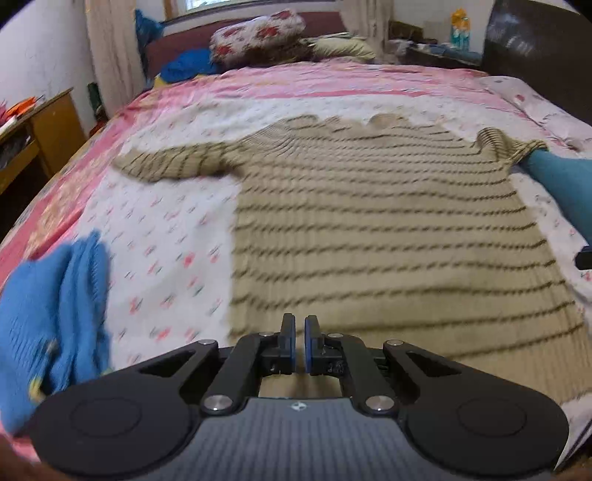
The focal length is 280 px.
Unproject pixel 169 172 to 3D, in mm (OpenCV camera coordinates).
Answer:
(-184, -122, 351)

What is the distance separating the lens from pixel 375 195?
0.29m

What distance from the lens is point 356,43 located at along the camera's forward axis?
1.28 metres

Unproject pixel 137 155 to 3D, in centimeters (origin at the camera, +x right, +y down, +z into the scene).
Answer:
(-31.3, -20.0, 44.2)

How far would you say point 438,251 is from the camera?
0.23 meters

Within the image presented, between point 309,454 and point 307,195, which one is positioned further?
point 307,195

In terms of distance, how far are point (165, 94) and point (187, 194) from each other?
870 millimetres

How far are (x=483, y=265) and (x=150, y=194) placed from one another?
1.356 feet

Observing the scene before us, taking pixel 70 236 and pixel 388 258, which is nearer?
pixel 388 258

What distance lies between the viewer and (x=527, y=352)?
0.536 feet

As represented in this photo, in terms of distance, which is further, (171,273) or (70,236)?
(70,236)

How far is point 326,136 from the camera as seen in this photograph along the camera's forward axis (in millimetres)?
403

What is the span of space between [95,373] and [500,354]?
324mm

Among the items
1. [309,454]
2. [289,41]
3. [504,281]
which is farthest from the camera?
[289,41]

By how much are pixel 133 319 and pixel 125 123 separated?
79.3 cm

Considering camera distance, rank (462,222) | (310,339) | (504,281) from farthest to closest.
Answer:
(462,222)
(504,281)
(310,339)

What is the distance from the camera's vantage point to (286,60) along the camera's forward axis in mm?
1411

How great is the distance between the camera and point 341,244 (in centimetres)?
24.9

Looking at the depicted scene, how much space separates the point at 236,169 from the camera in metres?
0.33

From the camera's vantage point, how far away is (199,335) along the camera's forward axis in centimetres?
20.7

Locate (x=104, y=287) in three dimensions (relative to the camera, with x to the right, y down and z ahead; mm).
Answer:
(-201, 30, 234)

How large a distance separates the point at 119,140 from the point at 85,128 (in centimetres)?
164.5

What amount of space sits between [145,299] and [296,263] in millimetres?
148
